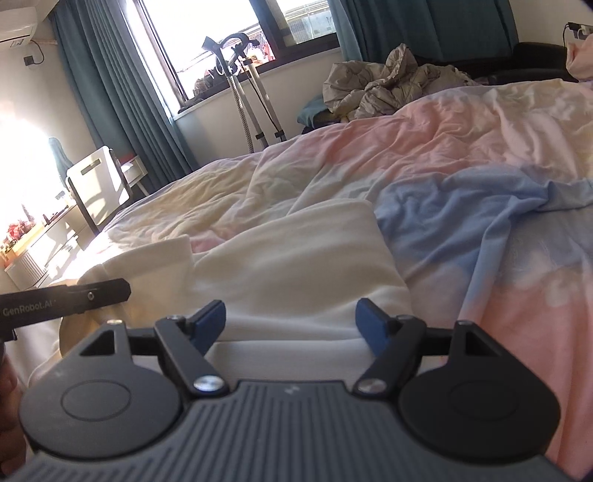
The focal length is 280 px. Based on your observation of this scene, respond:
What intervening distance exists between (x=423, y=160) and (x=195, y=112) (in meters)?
1.692

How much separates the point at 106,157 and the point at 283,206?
135.5 centimetres

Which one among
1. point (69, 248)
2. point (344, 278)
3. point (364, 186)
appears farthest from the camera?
point (69, 248)

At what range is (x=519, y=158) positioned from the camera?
0.284 m

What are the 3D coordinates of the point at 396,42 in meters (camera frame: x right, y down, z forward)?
(0.595, -1.109, 1.186)

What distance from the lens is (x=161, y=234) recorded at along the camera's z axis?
1.499ft

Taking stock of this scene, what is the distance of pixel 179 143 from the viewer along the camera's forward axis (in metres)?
1.659

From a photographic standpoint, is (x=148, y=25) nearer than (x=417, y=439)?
No

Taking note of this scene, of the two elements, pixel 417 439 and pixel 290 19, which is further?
pixel 290 19

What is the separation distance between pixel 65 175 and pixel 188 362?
6.510ft

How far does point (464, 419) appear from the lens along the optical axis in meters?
0.040

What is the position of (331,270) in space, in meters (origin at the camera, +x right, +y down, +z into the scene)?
(0.027, 0.021, 0.185)

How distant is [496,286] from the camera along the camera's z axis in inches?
6.77

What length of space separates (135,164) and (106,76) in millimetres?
734

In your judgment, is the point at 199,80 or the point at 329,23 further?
the point at 199,80

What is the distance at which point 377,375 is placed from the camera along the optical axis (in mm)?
60

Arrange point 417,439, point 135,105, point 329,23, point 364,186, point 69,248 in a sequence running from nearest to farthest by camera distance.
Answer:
point 417,439
point 364,186
point 69,248
point 329,23
point 135,105

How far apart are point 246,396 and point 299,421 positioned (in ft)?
0.044

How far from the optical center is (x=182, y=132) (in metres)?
1.723

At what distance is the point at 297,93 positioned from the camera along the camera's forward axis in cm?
152.2

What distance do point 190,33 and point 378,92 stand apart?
1.434m

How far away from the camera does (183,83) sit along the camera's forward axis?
5.575 feet

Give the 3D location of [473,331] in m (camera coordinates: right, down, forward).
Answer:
(0.060, 0.030, 0.073)
